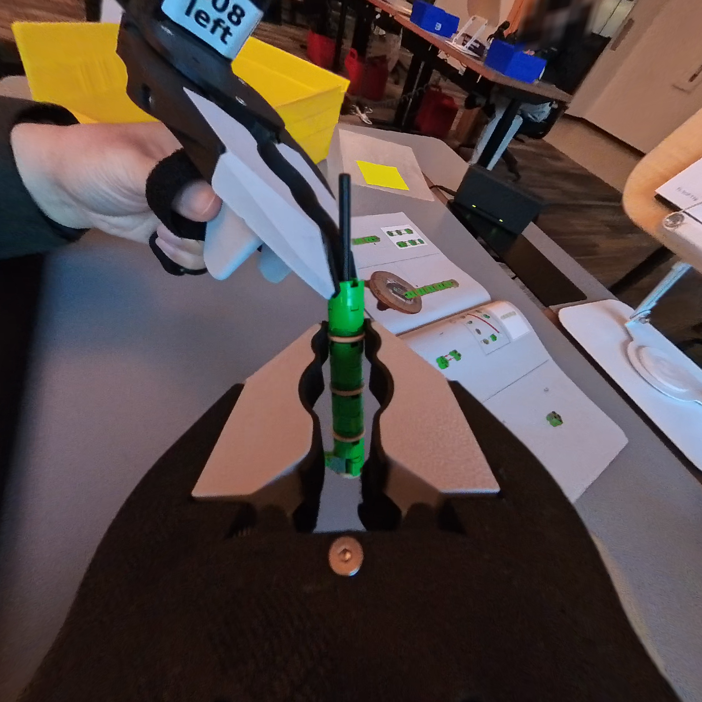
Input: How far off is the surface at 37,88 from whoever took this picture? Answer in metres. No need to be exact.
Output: 0.28
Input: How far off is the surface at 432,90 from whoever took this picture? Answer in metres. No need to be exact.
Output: 2.77
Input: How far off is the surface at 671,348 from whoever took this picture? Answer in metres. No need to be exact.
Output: 0.40
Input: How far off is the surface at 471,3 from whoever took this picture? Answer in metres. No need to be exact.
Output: 1.79
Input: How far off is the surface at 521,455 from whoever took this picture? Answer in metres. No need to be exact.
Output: 0.07
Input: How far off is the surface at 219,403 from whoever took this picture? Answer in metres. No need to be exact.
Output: 0.09
